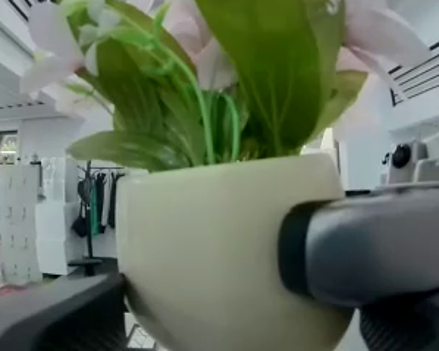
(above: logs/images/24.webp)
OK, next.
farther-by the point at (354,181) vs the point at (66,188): 51cm.
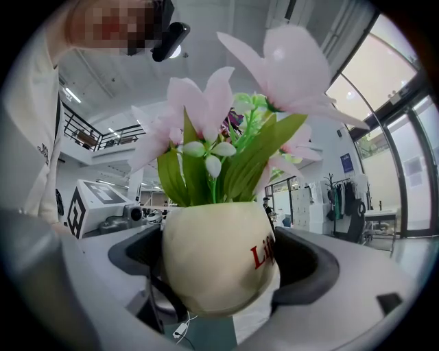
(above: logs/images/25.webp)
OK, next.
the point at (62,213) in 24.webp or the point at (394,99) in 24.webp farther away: The point at (394,99) in 24.webp.
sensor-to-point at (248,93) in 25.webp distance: 318cm.
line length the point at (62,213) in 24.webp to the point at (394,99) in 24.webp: 624cm.
